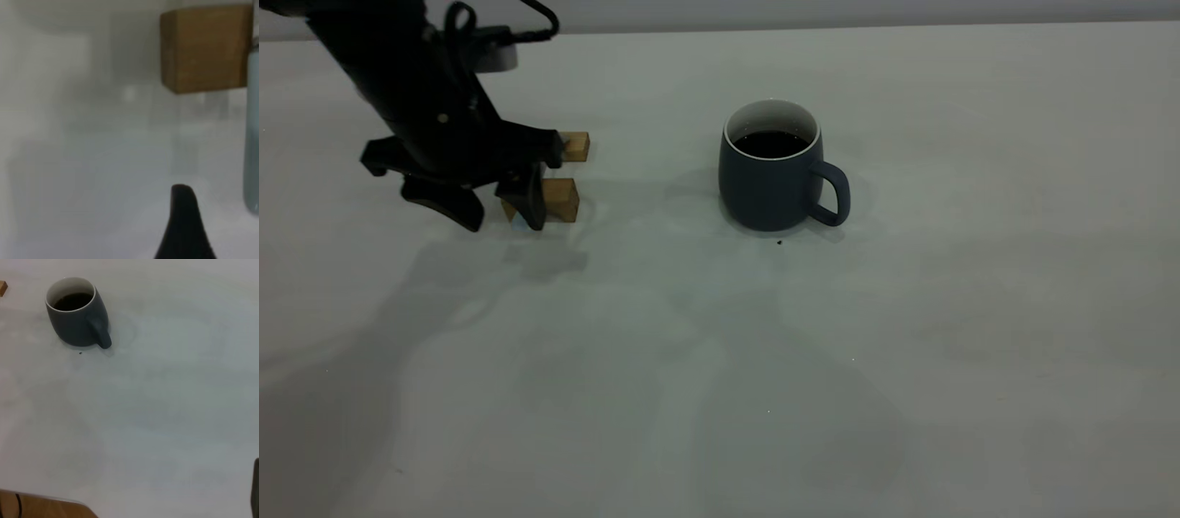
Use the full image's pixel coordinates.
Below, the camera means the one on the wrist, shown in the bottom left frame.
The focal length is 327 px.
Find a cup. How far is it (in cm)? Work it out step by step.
Position in the image: (76, 320)
Edge pixels: (67, 278), (87, 346)
Size in the image = sqrt((87 - 67)^2 + (346 - 278)^2) = 71 px
Physical size ≈ 11.5 cm
Distance from the camera = focal length * physical size / size in the image = 327 * 11.5 / 71 = 53.0 cm
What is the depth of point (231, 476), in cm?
47.3
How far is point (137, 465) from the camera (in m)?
0.478
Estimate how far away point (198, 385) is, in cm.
54.8
